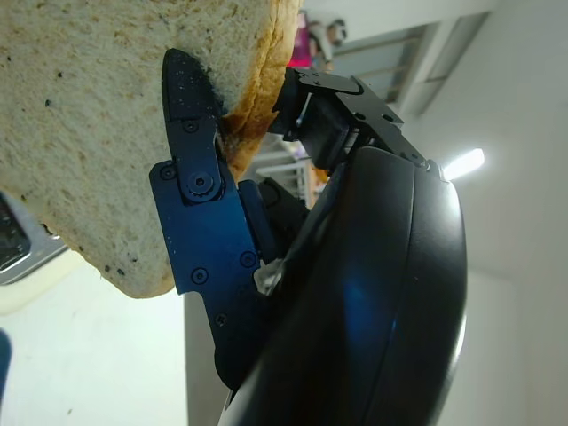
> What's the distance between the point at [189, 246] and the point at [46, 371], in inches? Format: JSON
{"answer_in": 15.9}
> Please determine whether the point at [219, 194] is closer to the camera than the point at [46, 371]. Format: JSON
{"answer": true}
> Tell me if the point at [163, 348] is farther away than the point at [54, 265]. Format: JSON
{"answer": true}
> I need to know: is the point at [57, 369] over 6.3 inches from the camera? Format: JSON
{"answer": true}
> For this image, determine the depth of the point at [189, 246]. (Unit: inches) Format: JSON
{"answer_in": 2.9}
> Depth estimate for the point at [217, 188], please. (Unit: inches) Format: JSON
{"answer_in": 2.9}
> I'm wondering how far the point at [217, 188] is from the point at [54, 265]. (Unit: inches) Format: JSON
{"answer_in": 15.5}
